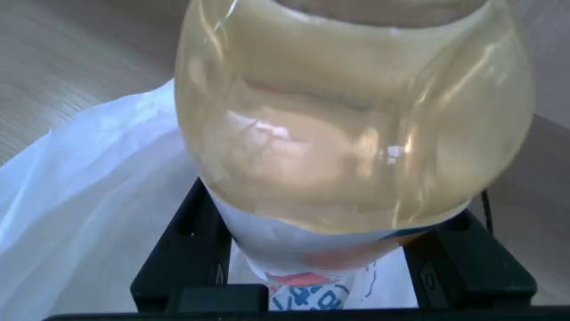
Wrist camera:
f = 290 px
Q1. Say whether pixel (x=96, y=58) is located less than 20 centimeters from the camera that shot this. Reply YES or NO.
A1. NO

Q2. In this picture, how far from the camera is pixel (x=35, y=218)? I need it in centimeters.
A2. 21.4 centimeters

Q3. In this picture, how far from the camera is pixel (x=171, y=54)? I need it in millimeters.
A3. 308 millimeters

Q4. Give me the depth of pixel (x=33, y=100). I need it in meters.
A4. 0.265 meters

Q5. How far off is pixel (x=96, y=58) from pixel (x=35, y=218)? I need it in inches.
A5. 6.6 inches

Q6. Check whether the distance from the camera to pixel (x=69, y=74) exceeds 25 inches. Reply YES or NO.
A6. NO

